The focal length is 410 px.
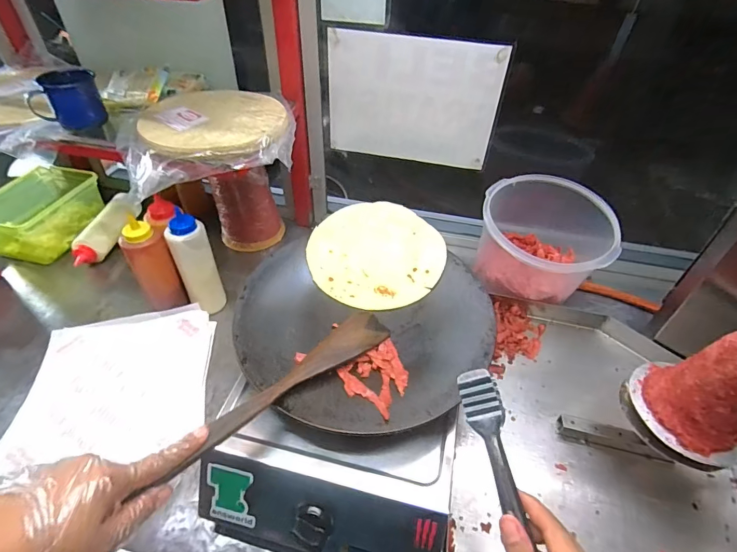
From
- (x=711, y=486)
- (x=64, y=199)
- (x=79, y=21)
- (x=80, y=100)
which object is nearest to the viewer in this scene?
(x=711, y=486)

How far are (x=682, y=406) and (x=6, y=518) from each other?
1.956ft

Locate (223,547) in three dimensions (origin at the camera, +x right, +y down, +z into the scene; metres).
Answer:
(-0.175, 0.329, 0.493)

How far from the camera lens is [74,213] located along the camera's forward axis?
91.2 cm

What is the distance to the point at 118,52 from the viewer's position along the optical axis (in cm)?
84.7

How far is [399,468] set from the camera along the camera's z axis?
1.479 ft

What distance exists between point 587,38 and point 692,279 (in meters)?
1.109

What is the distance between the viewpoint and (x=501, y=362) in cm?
63.9

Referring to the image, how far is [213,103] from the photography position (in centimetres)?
70.2

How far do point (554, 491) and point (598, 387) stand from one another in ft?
0.639

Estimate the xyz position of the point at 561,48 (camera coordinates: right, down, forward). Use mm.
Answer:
(671, -792, 1419)

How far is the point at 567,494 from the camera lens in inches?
19.71

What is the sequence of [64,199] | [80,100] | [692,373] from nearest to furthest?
1. [692,373]
2. [80,100]
3. [64,199]

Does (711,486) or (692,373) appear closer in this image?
(692,373)

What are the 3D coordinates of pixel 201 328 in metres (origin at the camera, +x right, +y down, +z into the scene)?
(-0.287, 0.090, 0.702)

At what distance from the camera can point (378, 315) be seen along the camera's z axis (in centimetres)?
56.0

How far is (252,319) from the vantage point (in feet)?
1.765

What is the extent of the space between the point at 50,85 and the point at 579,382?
91.3cm

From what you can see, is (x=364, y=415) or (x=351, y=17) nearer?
(x=364, y=415)

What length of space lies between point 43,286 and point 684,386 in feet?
3.471

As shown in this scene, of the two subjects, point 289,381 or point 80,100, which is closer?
point 289,381

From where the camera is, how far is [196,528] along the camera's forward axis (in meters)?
0.505

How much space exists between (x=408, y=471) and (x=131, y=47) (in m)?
0.958
